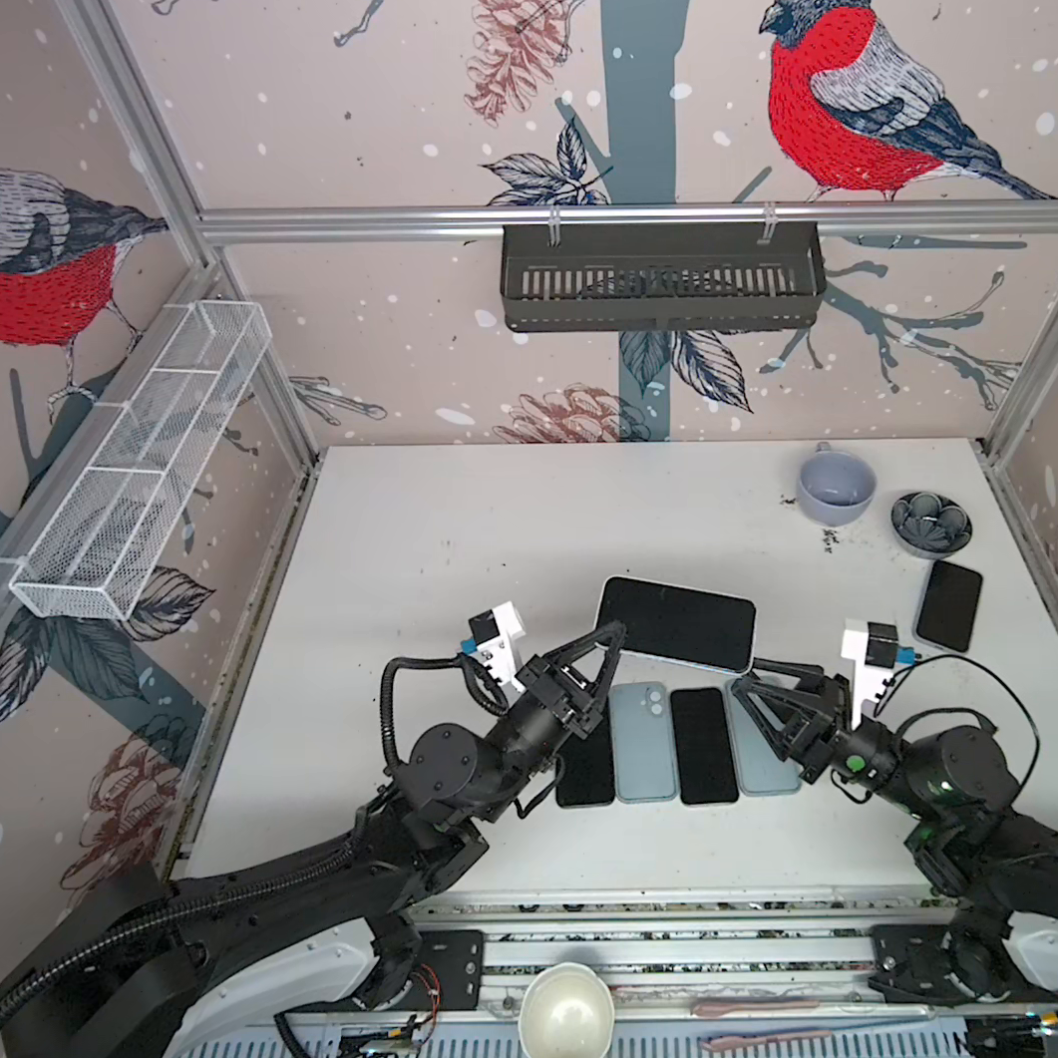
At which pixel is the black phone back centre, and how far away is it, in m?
(704, 755), 0.891 m
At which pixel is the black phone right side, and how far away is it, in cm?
(948, 615), 101.7 cm
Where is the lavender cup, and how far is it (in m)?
(836, 488), 1.146 m
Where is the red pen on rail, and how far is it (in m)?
(727, 1042), 0.679 m
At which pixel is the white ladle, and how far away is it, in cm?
(565, 1010), 71.4 cm
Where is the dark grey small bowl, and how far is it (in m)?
(928, 524), 1.117 m
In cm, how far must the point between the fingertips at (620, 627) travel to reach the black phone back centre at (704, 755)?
29.6
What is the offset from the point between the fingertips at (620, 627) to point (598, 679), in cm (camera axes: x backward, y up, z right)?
3.7, -4.1, -2.0
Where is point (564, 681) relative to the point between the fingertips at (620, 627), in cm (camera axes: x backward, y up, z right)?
4.1, -4.2, -5.0
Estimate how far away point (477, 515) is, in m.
1.169
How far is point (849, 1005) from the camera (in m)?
0.723
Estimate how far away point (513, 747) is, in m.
0.630
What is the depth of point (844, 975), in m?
0.757
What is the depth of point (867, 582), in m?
1.077
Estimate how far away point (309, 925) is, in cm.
51.5
